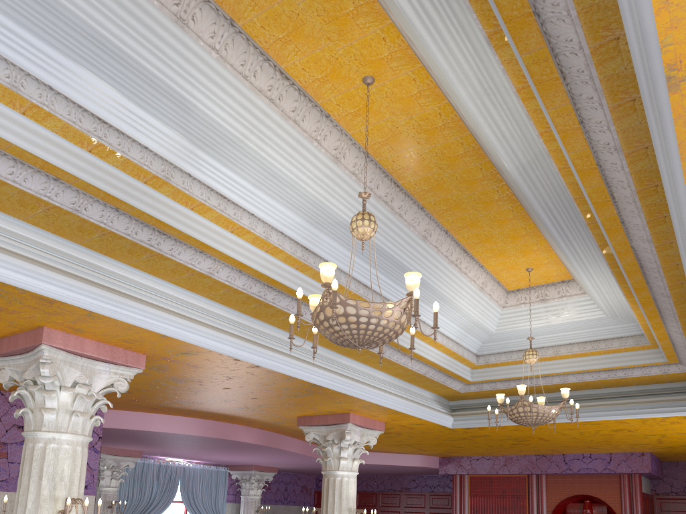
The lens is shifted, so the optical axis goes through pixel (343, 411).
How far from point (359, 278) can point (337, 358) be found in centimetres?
153

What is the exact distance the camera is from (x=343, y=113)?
15.3 ft

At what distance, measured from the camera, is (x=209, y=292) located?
5552 millimetres

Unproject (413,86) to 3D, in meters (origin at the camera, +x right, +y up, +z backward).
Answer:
(0.53, 2.46, -4.33)

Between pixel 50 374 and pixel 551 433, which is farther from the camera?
pixel 551 433

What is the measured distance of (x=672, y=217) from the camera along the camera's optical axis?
3.02m

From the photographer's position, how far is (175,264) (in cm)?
494

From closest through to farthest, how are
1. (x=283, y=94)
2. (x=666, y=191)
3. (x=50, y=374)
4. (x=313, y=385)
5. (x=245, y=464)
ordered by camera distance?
(x=666, y=191), (x=283, y=94), (x=50, y=374), (x=313, y=385), (x=245, y=464)

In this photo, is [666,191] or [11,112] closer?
[666,191]

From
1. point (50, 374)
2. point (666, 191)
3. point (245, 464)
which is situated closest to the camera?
point (666, 191)

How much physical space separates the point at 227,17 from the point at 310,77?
737 millimetres

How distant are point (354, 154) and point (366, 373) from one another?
3612 millimetres

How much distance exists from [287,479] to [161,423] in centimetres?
975

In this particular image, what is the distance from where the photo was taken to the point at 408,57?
13.3ft

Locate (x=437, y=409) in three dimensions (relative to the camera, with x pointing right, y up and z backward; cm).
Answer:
(158, 3, -964)

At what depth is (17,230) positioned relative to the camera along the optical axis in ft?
14.1

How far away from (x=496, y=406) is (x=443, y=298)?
3380 millimetres

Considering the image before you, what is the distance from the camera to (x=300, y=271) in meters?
5.70

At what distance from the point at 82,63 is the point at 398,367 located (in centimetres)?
546

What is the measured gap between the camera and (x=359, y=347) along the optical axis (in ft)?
12.9

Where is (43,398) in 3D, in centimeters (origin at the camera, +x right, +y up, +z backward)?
(-278, 12, -531)

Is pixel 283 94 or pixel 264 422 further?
pixel 264 422

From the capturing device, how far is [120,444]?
1194 cm
